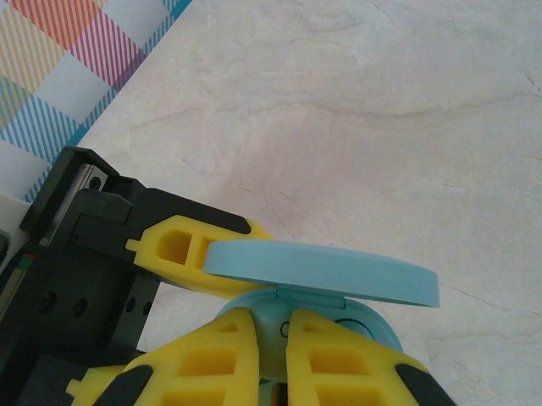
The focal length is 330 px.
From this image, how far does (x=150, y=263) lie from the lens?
10.4 cm

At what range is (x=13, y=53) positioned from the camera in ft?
1.581

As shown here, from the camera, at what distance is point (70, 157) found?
0.118 m

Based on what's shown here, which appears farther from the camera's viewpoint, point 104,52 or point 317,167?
point 104,52

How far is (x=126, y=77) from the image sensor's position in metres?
0.610

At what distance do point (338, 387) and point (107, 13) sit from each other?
0.652 meters

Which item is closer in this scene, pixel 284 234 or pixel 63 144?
pixel 284 234

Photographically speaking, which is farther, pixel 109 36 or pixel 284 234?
pixel 109 36

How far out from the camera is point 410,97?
0.325 meters

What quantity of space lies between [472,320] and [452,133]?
158 mm

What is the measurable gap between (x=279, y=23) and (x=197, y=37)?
14.3 cm

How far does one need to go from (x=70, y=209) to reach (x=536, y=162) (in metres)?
0.315

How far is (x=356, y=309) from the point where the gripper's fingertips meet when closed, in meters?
0.026

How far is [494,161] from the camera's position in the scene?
0.271 meters

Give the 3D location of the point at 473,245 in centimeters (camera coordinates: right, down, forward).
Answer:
(16.0, 3.2, 25.6)

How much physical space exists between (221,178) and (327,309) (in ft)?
1.000

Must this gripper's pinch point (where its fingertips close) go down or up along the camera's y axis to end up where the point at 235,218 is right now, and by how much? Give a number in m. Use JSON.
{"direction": "up", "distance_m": 0.030}

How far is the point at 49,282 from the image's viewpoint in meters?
0.101

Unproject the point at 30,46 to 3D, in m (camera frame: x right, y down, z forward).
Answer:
(-0.353, -0.235, 0.492)

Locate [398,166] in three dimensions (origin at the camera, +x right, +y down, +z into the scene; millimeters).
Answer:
(121, -35, 304)

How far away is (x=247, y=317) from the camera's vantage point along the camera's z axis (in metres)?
0.085

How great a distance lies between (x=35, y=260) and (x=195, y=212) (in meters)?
0.051

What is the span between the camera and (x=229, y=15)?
503 millimetres

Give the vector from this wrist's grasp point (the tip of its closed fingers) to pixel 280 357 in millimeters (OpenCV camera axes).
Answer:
(2, 4, -9)

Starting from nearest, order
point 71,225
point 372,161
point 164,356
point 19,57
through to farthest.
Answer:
point 164,356, point 71,225, point 372,161, point 19,57

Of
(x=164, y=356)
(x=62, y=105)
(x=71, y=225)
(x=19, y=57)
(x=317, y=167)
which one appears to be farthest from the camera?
(x=62, y=105)

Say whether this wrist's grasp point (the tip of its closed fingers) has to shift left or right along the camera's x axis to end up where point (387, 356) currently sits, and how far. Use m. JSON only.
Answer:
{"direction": "right", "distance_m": 0.022}
